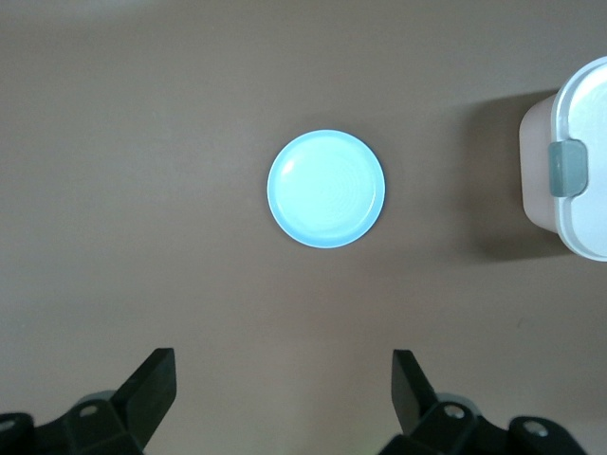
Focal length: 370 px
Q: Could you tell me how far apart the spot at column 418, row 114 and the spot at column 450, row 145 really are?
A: 7.1 cm
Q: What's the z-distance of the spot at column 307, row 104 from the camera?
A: 58.1 cm
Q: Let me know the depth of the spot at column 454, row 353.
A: 62.9 cm
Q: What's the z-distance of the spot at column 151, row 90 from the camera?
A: 59.4 cm
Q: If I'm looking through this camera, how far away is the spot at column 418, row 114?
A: 57.3 cm
